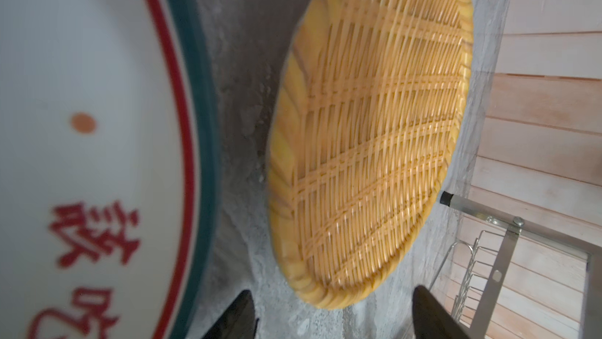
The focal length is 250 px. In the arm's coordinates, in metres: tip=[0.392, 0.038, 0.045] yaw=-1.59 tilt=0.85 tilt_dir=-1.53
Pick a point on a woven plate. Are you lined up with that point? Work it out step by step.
Woven plate: pixel (372, 96)
Going straight down, the gripper lands at: (310, 286)
Offset right in the image ~ 0.054 m
Offset up in the image ~ 0.063 m
Image right, in the arm's axes = (cos(yaw), sin(yaw)) = (cos(-1.59), sin(-1.59)) = (-0.019, -1.000)
Image up, in the arm's axes = (-sin(yaw), cos(yaw)) = (1.000, -0.019)
Move = offset right * image right + offset up * image up = 0.054 * (-0.019, -1.000) + 0.063 * (1.000, -0.019) = (0.062, -0.055) m
New position = tip + move = (0.392, 0.038) + (0.062, -0.055) = (0.454, -0.017) m
Distance to move = sqrt(0.062**2 + (-0.055)**2) = 0.083 m
Lined up (within 0.02 m)? 0.083 >= 0.02, so no
